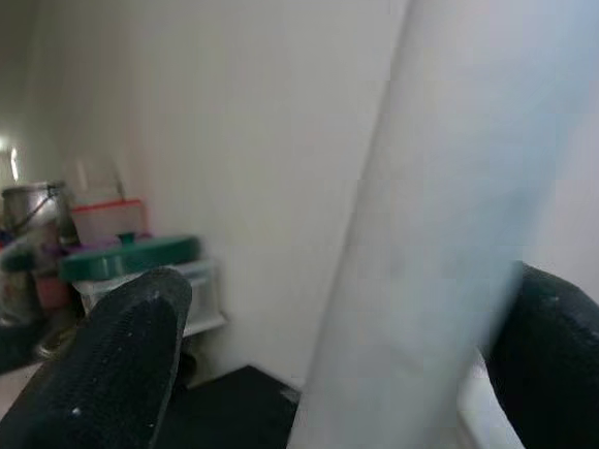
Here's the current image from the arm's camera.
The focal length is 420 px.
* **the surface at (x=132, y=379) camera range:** 6.7 cm
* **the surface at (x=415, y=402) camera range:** 7.4 cm
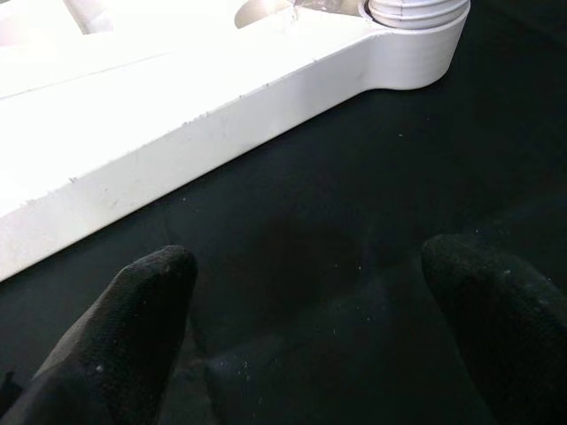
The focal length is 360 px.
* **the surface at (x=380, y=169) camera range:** 19.6 cm
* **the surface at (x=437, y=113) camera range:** 21.7 cm
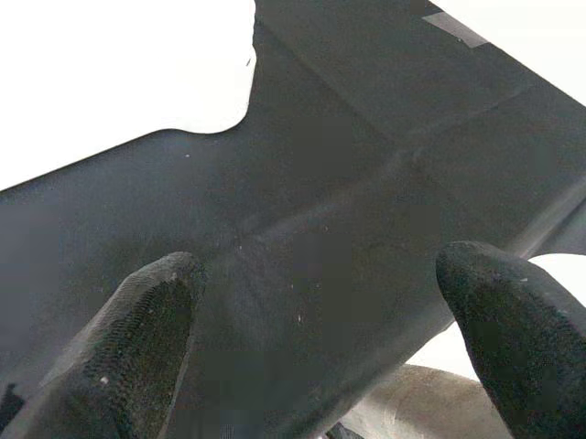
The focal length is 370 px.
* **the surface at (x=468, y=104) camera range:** 35.7 cm
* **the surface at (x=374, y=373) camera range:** 22.2 cm
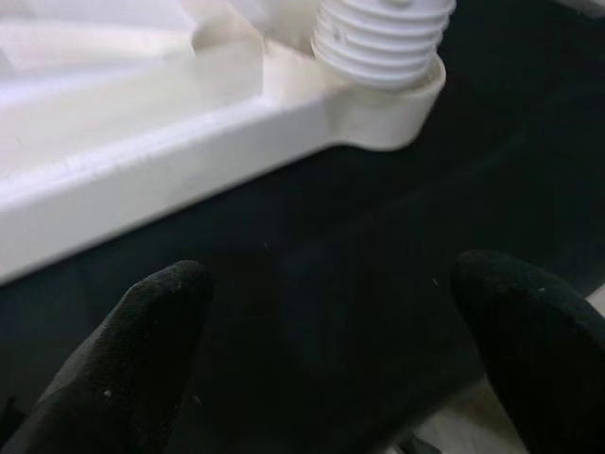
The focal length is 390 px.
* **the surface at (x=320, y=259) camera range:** 19.6 cm
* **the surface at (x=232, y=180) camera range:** 20.9 cm
